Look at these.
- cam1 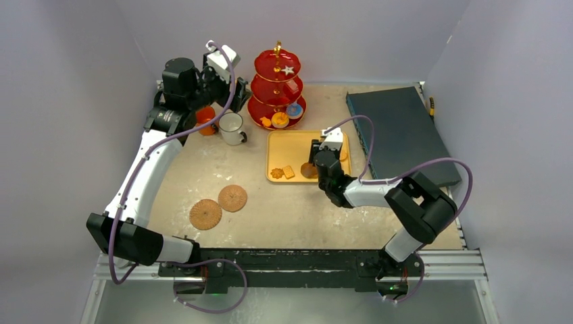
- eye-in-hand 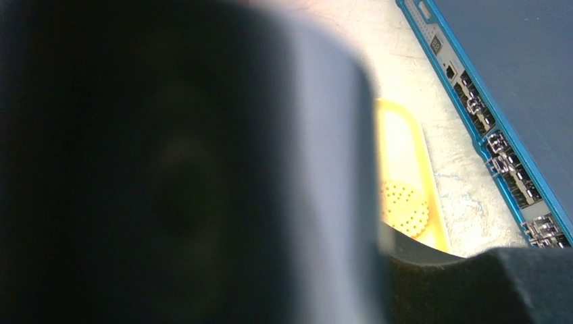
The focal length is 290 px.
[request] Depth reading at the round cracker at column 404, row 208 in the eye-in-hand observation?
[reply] 0.231 m
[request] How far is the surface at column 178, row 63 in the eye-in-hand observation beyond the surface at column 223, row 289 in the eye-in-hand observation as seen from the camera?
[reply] 0.035 m
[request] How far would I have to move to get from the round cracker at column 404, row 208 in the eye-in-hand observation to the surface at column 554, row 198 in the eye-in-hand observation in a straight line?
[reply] 0.096 m
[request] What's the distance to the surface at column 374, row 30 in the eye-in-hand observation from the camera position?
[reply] 0.332 m
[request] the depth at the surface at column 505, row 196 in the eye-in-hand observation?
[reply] 0.237 m
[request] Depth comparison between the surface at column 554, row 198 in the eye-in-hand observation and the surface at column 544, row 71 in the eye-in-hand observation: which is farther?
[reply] the surface at column 544, row 71 in the eye-in-hand observation
